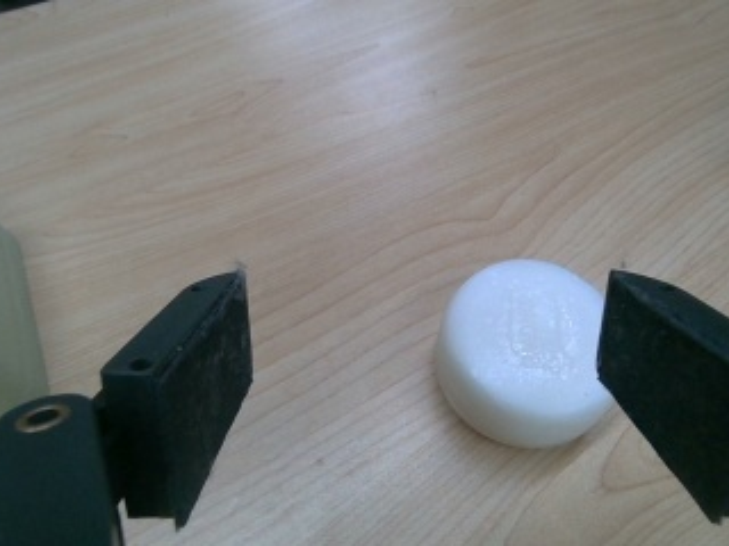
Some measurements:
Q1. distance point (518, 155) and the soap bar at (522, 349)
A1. 14.1 centimeters

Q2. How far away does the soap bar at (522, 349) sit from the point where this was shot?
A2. 16.3 centimeters

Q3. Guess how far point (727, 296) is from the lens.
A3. 21.4 centimeters

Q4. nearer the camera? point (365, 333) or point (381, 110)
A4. Point (365, 333)

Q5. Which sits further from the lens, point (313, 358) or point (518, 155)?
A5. Point (518, 155)

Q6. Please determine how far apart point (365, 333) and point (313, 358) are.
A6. 2.4 centimeters

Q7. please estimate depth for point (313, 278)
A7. 22.6 centimeters

